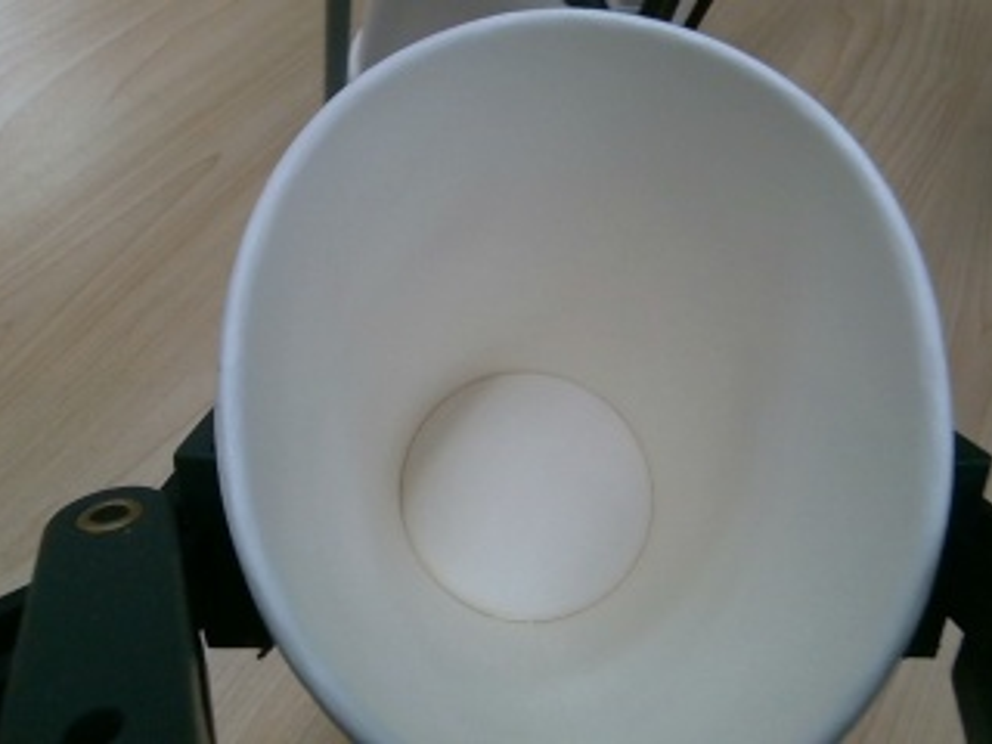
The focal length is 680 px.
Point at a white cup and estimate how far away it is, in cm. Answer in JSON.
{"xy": [587, 426], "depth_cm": 13.5}
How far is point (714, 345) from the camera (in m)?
0.098
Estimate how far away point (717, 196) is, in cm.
8.8
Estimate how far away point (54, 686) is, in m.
0.050
